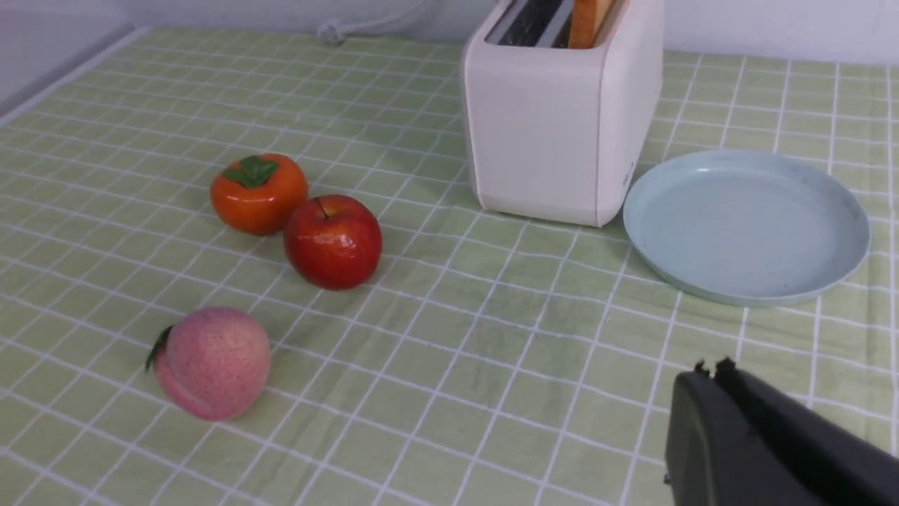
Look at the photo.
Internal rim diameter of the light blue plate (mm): 179
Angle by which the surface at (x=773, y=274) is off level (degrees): 1
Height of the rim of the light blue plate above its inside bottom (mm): 16
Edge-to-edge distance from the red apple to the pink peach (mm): 68
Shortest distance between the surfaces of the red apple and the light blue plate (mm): 211
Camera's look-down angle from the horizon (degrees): 42
